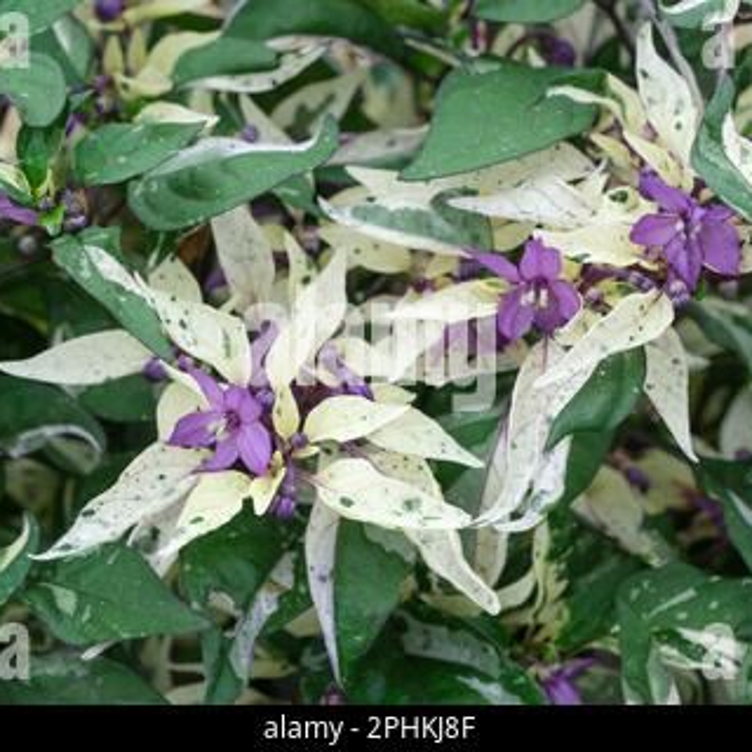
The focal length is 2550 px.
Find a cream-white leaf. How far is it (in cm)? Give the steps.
Position in the image: (323, 574)
Endpoints: (318, 504), (337, 680)
Size in pixels = sqrt((337 - 318)**2 + (680 - 504)**2) = 177 px
Real size ~ 3.6 cm
Depth = focal length * real size / size in pixels = 2550 * 3.6 / 177 = 51.9 cm
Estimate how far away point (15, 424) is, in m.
0.583
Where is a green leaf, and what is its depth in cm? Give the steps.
Position in the image: (222, 177)
Endpoints: (130, 205), (337, 139)
Size in pixels = sqrt((337 - 130)**2 + (205 - 139)**2) = 217 px
Real size ~ 4.4 cm
Depth = focal length * real size / size in pixels = 2550 * 4.4 / 217 = 51.7 cm
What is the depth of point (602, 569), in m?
0.605
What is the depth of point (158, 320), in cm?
49.7
